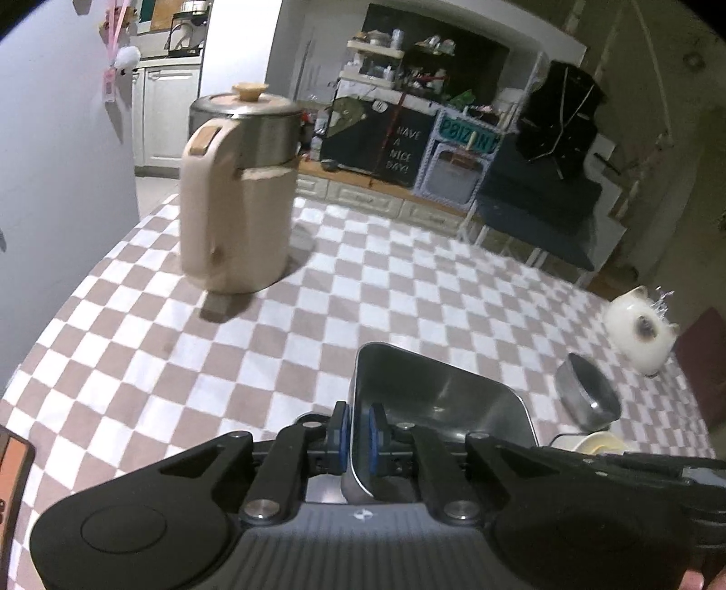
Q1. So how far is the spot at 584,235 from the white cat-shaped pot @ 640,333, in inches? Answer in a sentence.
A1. Measured in 3D, the distance from the spot at 584,235 to the white cat-shaped pot @ 640,333 is 73.3 in.

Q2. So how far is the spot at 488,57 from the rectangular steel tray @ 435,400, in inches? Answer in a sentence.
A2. Measured in 3D, the distance from the spot at 488,57 to the rectangular steel tray @ 435,400 is 93.0 in.

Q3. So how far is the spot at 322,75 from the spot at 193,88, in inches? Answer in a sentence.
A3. Measured in 3D, the distance from the spot at 322,75 to the spot at 193,88 is 34.0 in.

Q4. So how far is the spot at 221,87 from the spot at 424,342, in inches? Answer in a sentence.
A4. Measured in 3D, the distance from the spot at 221,87 to the spot at 424,342 is 79.9 in.

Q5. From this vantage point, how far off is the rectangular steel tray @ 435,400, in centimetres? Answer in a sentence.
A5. The rectangular steel tray @ 435,400 is at a depth of 22.3 cm.

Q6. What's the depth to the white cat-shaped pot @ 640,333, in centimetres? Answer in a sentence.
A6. From the viewpoint of this photo, the white cat-shaped pot @ 640,333 is 48.3 cm away.

